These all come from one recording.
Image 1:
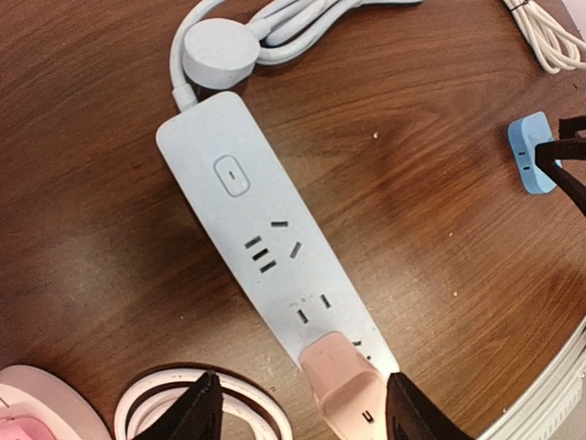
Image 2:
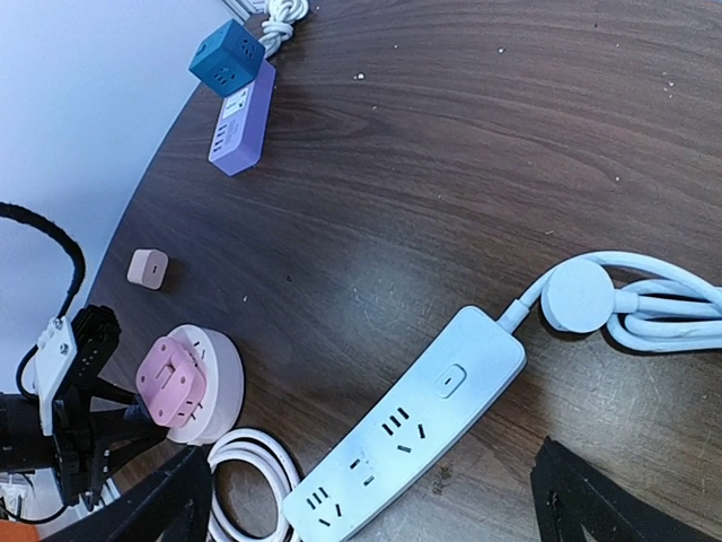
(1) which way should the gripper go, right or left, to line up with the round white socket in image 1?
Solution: Left.
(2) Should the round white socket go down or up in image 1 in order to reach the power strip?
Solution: Down.
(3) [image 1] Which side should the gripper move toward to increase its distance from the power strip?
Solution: Right.
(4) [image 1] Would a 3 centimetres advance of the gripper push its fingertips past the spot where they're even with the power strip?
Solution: No.
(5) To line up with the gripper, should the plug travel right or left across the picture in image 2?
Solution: Right.
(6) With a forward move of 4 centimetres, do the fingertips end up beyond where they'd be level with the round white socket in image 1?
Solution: No.
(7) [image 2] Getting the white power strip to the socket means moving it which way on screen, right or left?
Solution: Left.
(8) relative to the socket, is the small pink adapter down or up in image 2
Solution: Up.
